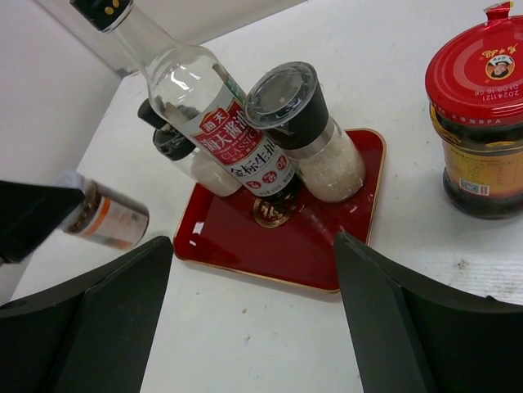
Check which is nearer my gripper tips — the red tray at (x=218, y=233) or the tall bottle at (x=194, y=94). The tall bottle
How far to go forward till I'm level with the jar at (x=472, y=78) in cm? 7.0 cm
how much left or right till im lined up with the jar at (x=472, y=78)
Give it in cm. 11.3 cm to the right
